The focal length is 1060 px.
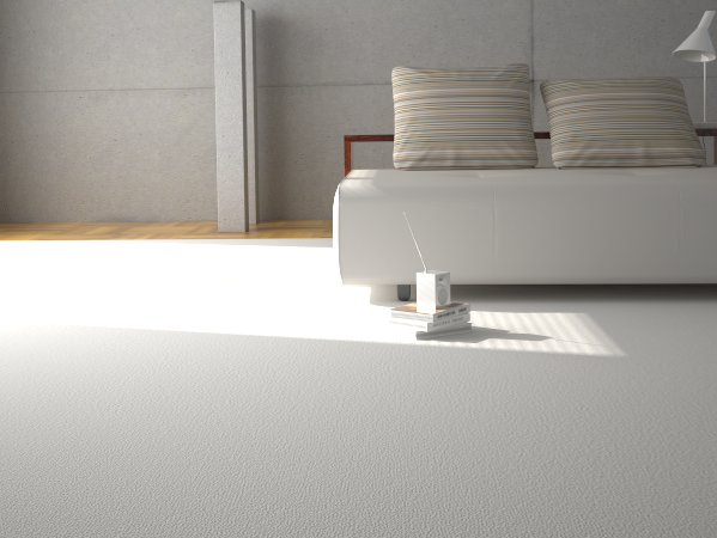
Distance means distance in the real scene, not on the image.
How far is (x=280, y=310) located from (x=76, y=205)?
4.66 meters

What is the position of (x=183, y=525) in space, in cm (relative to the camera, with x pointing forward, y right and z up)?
(217, -35, -51)

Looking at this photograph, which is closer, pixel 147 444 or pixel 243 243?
pixel 147 444

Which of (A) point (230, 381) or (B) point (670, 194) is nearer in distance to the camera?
(A) point (230, 381)

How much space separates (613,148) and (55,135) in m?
4.87

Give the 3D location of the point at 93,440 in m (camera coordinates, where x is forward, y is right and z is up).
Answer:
(2.72, -0.67, -0.44)

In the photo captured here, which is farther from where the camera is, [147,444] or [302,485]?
[147,444]

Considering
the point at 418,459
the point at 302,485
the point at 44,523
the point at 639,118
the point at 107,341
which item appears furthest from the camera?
the point at 639,118

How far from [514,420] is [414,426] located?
0.27 metres

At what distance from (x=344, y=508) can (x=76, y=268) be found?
3980mm

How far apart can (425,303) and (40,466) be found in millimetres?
1824

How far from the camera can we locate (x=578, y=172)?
5362 mm

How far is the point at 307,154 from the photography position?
28.0 feet

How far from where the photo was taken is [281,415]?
294 cm

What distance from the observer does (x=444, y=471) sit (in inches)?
97.9

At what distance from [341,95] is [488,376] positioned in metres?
5.41

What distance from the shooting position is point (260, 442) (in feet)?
8.86

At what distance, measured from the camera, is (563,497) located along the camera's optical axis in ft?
7.62

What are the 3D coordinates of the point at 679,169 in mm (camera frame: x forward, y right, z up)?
(5551, 1655, 522)

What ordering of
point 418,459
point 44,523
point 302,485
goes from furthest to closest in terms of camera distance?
1. point 418,459
2. point 302,485
3. point 44,523

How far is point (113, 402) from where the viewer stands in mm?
3084

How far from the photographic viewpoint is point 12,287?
522 cm

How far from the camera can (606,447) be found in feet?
8.73
